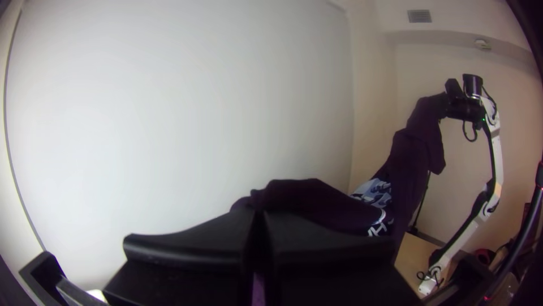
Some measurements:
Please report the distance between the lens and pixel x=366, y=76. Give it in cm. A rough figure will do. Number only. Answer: 117
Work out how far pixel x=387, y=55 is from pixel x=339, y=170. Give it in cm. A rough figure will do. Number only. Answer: 122
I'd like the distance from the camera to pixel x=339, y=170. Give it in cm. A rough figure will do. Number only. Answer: 119
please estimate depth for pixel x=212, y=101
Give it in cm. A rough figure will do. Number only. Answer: 68
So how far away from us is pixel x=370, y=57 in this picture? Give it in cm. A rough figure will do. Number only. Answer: 116
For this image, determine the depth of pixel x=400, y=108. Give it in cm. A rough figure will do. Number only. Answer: 155
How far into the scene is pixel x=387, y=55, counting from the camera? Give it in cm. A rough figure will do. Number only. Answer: 132
